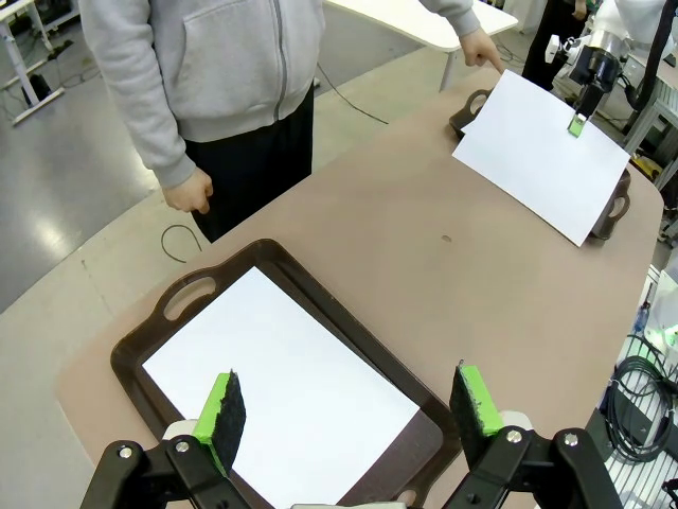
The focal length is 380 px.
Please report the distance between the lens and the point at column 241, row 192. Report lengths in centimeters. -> 79.8 centimeters
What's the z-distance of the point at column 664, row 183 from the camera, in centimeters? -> 156.6 centimeters
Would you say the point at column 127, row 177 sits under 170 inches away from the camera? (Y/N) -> Y
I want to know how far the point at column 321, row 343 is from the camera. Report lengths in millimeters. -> 487 millimeters
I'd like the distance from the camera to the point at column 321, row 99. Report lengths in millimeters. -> 2167 millimeters
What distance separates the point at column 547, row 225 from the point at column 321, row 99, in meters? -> 1.856 meters
